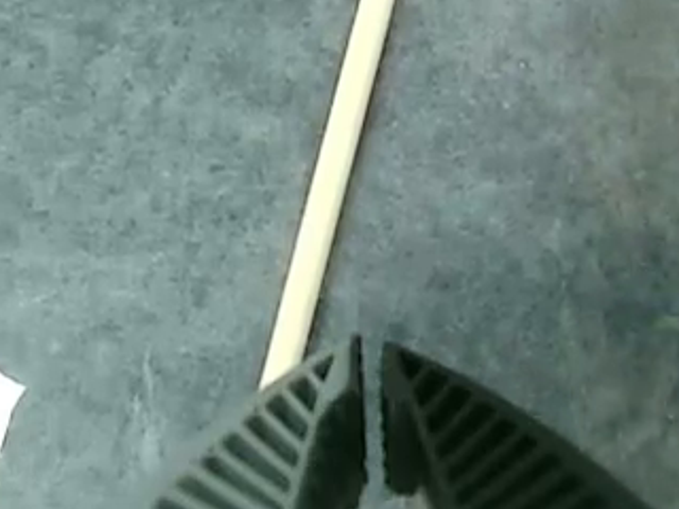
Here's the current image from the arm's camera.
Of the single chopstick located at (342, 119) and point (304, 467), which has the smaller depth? Going with point (304, 467).
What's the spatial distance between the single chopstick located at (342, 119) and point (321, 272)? Best guess: 2.6 centimeters.
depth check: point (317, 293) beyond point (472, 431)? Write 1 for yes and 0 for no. 1
